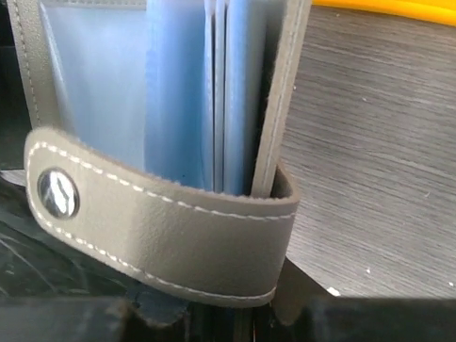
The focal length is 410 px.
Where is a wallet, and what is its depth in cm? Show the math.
Pixel: (133, 205)
Opposite edges: (25, 143), (282, 133)
Size in the image = √((282 - 25)² + (143 - 133)²) = 257 px
True size ≈ 4.8 cm
Distance = focal length × true size / size in the image = 410 × 4.8 / 257 = 7.7 cm
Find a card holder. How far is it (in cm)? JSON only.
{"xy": [194, 238], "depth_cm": 6.9}
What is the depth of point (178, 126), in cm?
8.1
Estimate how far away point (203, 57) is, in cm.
7.7
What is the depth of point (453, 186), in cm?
22.5
